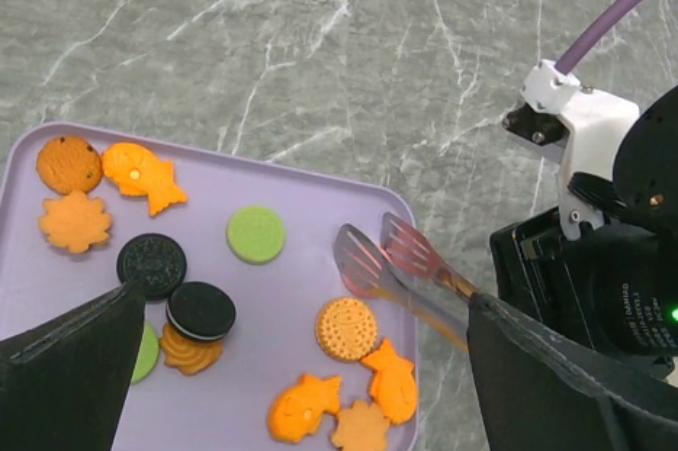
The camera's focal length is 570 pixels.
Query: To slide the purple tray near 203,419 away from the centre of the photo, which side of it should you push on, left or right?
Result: right
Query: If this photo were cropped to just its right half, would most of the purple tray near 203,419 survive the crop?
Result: no
